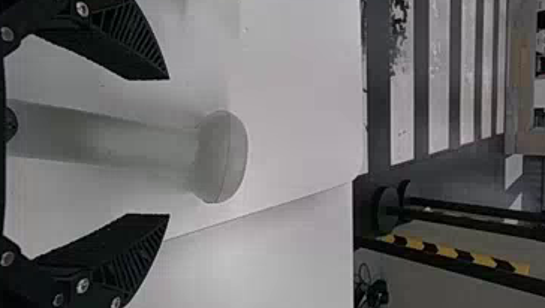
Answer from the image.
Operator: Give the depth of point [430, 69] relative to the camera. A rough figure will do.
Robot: ~271 centimetres
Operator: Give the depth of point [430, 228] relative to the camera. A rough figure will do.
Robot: ~221 centimetres
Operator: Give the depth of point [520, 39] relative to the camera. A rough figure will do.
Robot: ~536 centimetres
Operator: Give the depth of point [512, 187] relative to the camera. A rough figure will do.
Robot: ~606 centimetres
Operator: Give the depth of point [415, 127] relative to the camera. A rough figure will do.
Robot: ~254 centimetres
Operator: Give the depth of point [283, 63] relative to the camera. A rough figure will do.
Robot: ~35 centimetres
